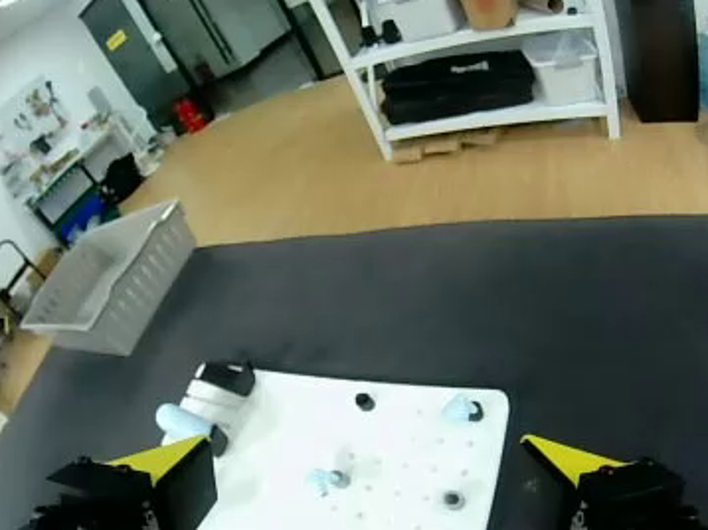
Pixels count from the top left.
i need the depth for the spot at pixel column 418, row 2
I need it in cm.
I'd estimate 146.5 centimeters.
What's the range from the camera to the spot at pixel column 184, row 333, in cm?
46.8 centimeters, roughly.
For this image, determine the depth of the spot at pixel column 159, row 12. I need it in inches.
Somewhere near 130.1 inches.
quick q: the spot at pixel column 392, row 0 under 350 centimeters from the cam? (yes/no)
yes
